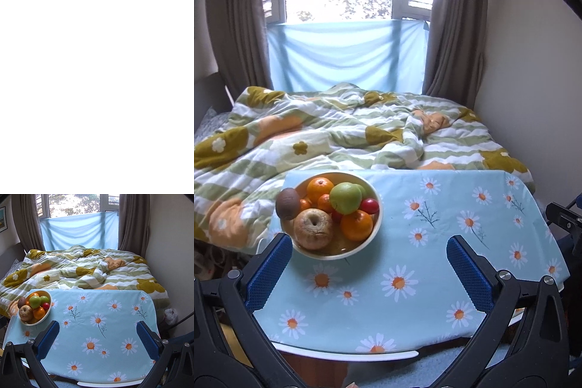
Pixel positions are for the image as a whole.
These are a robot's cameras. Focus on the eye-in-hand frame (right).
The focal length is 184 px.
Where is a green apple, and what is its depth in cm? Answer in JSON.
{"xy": [345, 197], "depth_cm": 29.3}
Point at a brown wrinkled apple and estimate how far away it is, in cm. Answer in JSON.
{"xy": [313, 228], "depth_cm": 27.4}
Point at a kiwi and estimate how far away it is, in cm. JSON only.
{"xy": [287, 203], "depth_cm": 30.3}
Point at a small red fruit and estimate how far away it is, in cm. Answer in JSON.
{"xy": [370, 206], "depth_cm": 33.3}
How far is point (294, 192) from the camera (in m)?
0.327
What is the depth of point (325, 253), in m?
0.297
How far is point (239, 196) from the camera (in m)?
0.608
